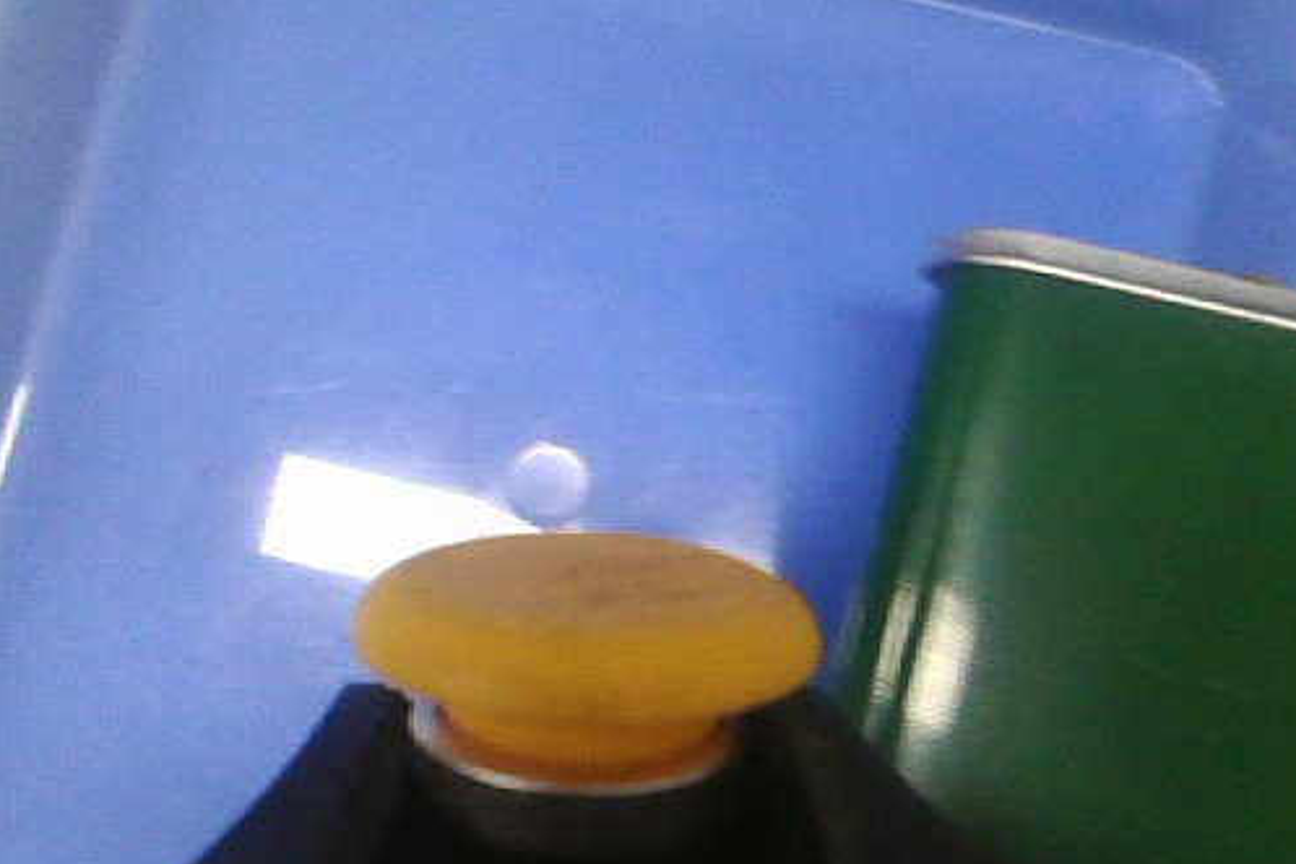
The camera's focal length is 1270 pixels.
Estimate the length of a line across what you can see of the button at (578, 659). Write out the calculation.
True size ≈ 3.9 cm
Edges: (365, 659), (815, 659)
Size in the image = 815 - 365 = 450 px
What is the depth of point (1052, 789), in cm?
18.0
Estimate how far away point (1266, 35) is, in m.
0.24
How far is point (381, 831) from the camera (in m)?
0.10
